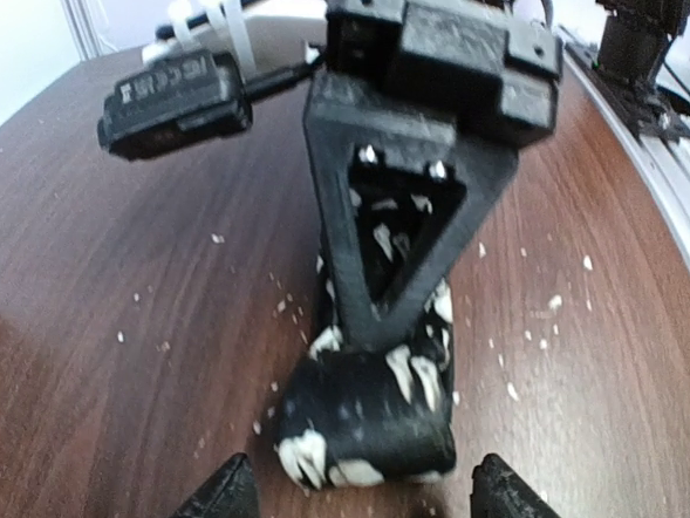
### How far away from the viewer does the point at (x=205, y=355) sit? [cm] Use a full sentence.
The point at (x=205, y=355) is at a depth of 14.6cm.

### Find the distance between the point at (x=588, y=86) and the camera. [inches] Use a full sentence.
The z-distance from the camera to the point at (x=588, y=86) is 11.4in.

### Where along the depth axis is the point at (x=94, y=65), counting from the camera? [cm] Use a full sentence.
The distance from the camera to the point at (x=94, y=65) is 47.1cm.

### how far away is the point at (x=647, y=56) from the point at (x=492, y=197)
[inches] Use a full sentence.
The real-world distance between the point at (x=492, y=197) and the point at (x=647, y=56) is approximately 11.8in.

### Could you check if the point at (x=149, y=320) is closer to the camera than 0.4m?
yes

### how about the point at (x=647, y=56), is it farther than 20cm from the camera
yes

